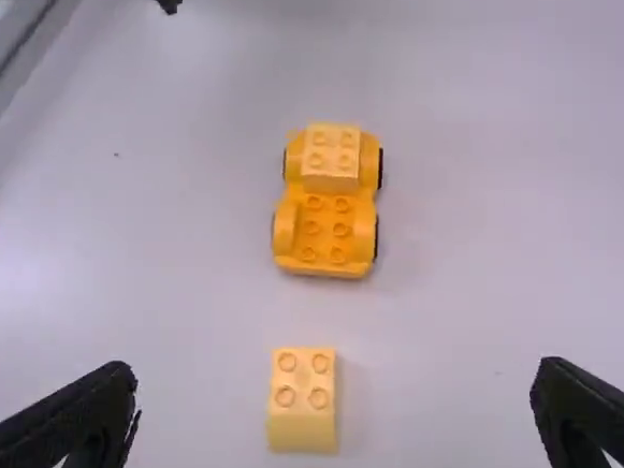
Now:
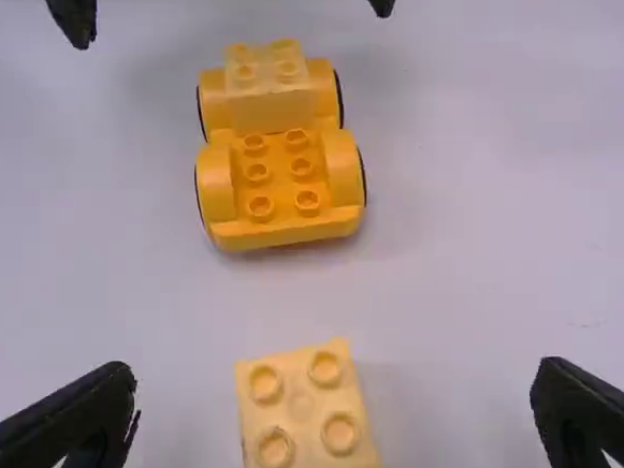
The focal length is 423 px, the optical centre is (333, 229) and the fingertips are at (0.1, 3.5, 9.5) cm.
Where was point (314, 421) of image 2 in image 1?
[307, 388]
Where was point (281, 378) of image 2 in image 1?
[297, 361]
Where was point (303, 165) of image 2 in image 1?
[340, 228]
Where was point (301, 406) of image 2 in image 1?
[303, 378]
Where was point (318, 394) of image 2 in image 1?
[312, 375]
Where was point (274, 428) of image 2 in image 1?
[287, 385]
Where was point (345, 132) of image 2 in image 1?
[373, 207]
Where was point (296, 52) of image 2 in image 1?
[355, 143]
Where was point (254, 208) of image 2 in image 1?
[303, 253]
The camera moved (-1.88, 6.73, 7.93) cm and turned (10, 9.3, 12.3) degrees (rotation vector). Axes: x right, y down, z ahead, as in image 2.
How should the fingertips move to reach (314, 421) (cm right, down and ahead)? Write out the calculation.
Same point in image 1: (307, 388)
Lens distortion: small
Corrected for the turn = (307, 388) rotated by (-10, -9.3, -12.3) degrees = (279, 493)
Parallax in y = 493 - 421 = 72 px
Pixels from centre = 493 - 229 = 264 px
Depth = (focal length * move down - pixels from centre * move ahead) / parallax = (423 * 6.73 - 264 * 7.93) / 72 = (2846.79 - 2093.52) / 72 = 753.27 / 72 = 10.5 cm
Right of the camera = (x - centre x) * depth / focal length = (314 - 333) * 10.5 / 423 = -0.5 cm
Down from the camera = (y - centre y) * depth / focal length = (421 - 229) * 10.5 / 423 = 4.8 cm
From the fingertips = (right, down, depth) - fingertips = (-0.5, 4.8, 10.5) - (0.1, 3.5, 9.5) = (-0.6, 1.3, 1.0) cm
Between the fingers? maybe
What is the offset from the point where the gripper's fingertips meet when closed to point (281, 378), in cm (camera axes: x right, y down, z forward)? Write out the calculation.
Same point in image 1: (297, 361)
Lens distortion: small
Corrected for the turn = (297, 361) rotated by (-10, -9.3, -12.3) degrees = (262, 464)
Parallax in y = 464 - 378 = 86 px
Pixels from centre = 464 - 229 = 235 px
Depth = (focal length * move down - pixels from centre * move ahead) / parallax = (423 * 6.73 - 235 * 7.93) / 86 = (2846.79 - 1863.55) / 86 = 983.24 / 86 = 11.4 cm
Right of the camera = (x - centre x) * depth / focal length = (281 - 333) * 11.4 / 423 = -1.4 cm
Down from the camera = (y - centre y) * depth / focal length = (378 - 229) * 11.4 / 423 = 4.0 cm
From the fingertips = (right, down, depth) - fingertips = (-1.4, 4.0, 11.4) - (0.1, 3.5, 9.5) = (-1.5, 0.5, 1.9) cm
Between the fingers? no
